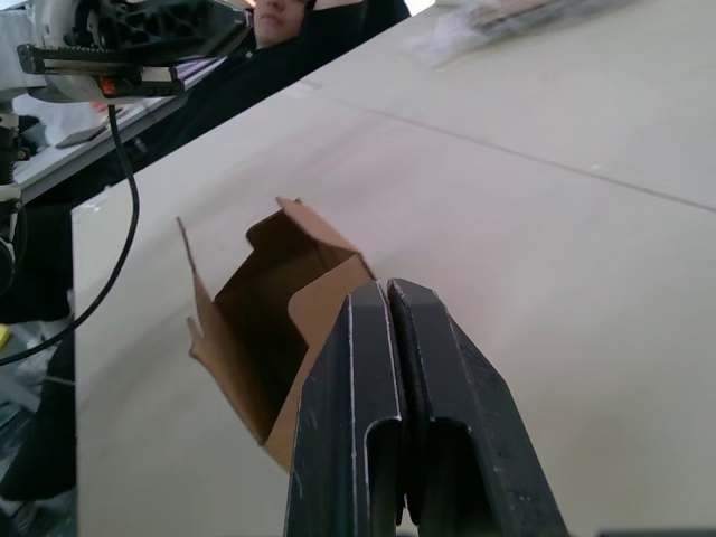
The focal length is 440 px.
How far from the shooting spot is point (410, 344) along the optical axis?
0.233ft

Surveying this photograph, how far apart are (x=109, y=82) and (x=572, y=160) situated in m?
0.295

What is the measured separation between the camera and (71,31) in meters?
0.221

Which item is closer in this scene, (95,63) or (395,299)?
(395,299)

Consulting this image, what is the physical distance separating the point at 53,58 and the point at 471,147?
29.0 centimetres

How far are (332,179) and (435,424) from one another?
14.60 inches

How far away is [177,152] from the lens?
66.1cm

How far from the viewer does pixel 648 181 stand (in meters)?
0.263

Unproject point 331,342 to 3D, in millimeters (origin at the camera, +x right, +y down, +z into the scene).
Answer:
(-4, 13, 73)

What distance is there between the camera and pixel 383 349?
0.224ft

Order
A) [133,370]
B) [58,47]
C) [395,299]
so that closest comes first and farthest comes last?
1. [395,299]
2. [58,47]
3. [133,370]

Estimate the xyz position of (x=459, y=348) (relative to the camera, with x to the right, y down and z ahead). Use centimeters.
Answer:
(1.6, 1.3, 6.9)

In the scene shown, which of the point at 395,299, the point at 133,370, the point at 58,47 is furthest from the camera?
the point at 133,370

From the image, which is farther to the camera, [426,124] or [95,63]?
[426,124]

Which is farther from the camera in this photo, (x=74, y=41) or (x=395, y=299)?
(x=74, y=41)

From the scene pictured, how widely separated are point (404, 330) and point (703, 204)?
0.247 m

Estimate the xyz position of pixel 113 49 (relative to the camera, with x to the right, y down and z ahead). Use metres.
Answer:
(-0.122, -0.108, 0.218)

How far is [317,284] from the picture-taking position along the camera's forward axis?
14.4 cm

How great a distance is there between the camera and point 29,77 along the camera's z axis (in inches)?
10.34

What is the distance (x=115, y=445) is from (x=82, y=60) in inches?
8.68

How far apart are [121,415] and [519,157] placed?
0.338 m

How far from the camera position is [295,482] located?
5.7 cm

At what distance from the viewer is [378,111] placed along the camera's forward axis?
1.598ft
